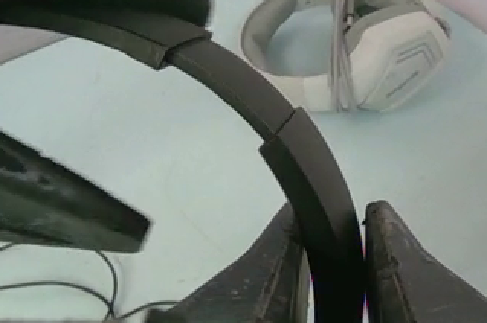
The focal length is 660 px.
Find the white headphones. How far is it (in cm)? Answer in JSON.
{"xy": [388, 29], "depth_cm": 59.7}
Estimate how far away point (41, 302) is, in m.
0.502
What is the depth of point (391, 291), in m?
0.093
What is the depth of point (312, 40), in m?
0.726
